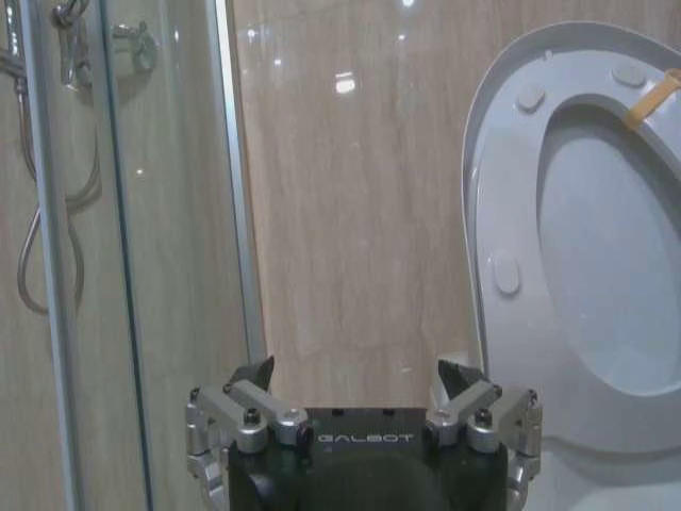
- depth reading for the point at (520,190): 46 cm
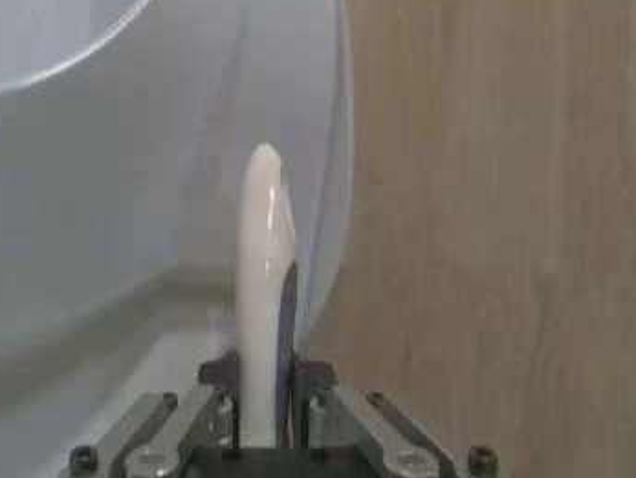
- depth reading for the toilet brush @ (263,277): 19 cm
